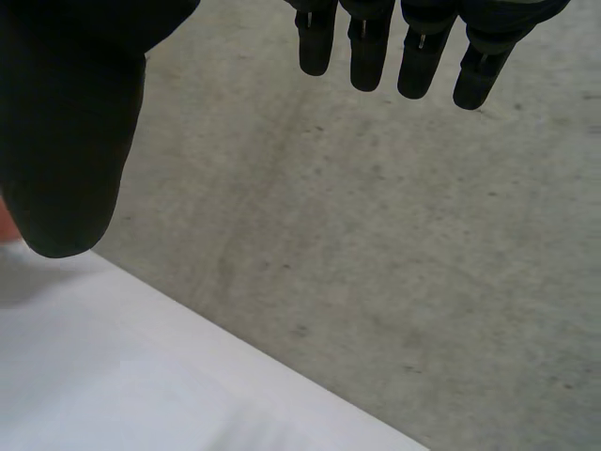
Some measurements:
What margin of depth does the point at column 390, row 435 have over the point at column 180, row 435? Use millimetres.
around 222 millimeters

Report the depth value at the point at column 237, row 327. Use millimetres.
around 716 millimeters

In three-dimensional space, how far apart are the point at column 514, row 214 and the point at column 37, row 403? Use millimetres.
around 701 millimeters

